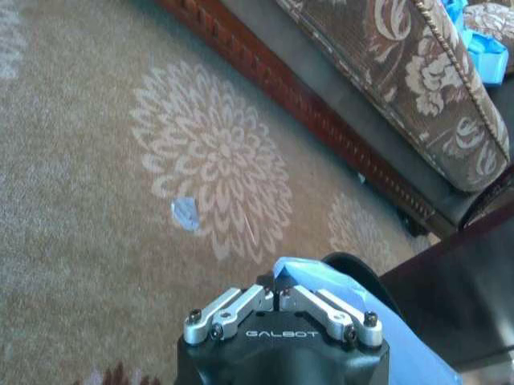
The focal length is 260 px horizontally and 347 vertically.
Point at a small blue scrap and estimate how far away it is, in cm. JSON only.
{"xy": [185, 212], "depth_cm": 50.4}
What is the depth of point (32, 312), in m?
0.310
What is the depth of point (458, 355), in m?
0.565
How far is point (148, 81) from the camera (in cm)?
57.9
